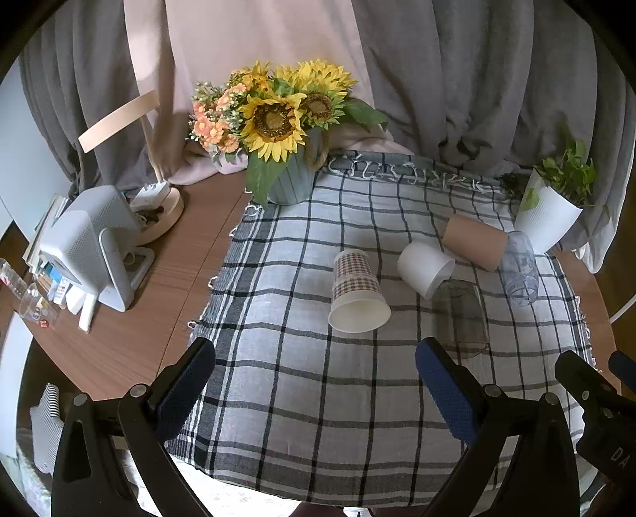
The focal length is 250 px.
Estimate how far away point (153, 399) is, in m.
0.060
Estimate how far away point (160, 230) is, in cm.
43.9
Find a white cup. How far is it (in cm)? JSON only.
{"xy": [424, 269], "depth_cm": 29.2}
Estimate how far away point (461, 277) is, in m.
0.348
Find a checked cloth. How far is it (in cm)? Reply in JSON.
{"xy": [318, 398], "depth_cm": 25.8}
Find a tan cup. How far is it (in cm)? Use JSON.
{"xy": [475, 243], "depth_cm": 32.8}
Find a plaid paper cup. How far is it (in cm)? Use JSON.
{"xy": [357, 292], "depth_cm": 26.6}
